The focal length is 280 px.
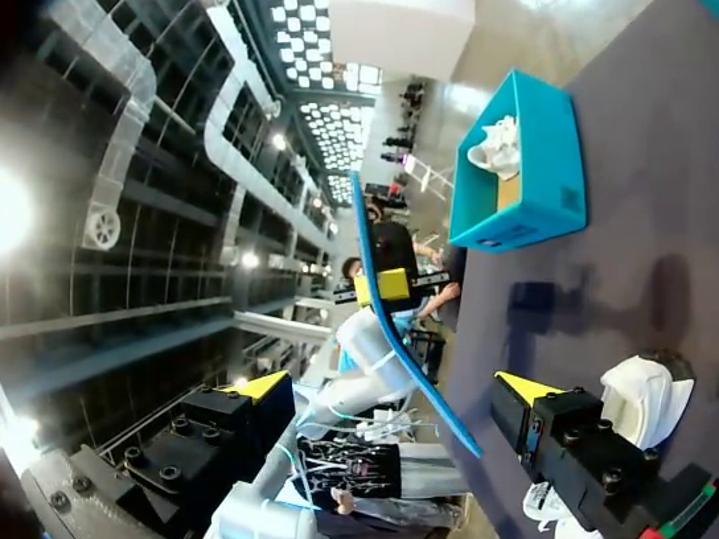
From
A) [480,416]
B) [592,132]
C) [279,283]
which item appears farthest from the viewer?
[279,283]

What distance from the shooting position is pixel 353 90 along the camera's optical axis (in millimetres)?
6292

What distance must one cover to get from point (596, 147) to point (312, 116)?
319.68 inches

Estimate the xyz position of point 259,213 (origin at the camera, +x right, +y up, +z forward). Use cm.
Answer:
(-268.4, 148.7, 700.4)

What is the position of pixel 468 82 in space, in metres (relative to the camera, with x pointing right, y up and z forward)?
(1.662, 3.082, 3.530)

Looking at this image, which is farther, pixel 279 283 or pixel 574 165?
pixel 279 283

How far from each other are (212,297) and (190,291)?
748mm

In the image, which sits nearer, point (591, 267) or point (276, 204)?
point (591, 267)

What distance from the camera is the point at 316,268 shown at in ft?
25.672

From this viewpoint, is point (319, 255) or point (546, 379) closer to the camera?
point (546, 379)

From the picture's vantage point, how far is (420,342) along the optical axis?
3.385 m

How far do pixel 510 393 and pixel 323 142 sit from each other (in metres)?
8.340

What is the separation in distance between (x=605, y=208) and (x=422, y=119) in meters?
7.403

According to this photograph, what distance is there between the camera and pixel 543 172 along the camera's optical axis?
344 millimetres

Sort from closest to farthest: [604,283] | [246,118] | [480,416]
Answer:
[604,283]
[480,416]
[246,118]

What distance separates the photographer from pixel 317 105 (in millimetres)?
6779

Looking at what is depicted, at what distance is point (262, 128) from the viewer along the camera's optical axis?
6.222 m

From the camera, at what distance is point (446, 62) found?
169.32 inches

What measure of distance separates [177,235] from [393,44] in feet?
18.182

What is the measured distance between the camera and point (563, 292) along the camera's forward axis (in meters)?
0.387

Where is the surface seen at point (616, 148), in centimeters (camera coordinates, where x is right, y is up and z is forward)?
(38.3, 19.4, 25.6)

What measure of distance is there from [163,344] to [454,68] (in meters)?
7.868

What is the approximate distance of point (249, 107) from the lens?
211.54 inches
